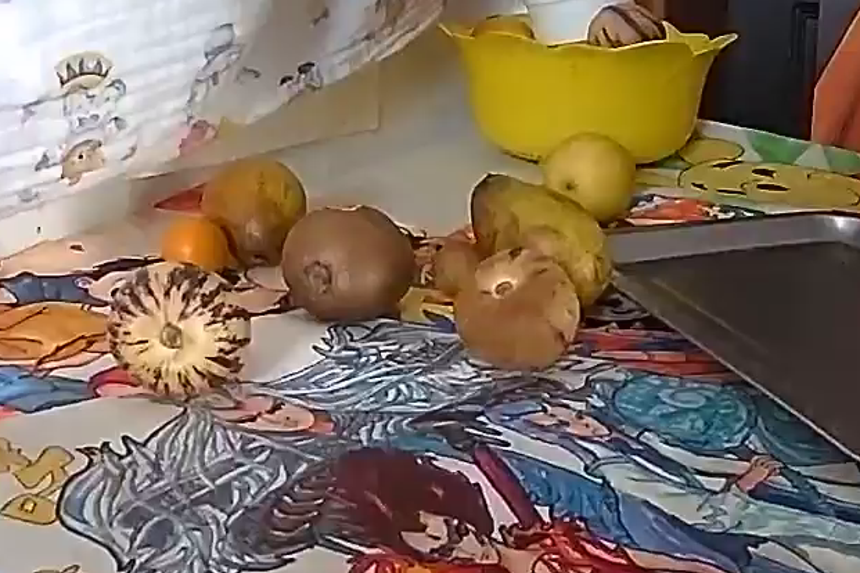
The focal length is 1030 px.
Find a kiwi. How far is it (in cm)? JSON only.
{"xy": [348, 265], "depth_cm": 42.2}
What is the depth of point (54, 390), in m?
0.371
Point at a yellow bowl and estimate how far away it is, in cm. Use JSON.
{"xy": [532, 96], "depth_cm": 69.6}
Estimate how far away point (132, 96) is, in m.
0.478
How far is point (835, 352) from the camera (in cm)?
41.4
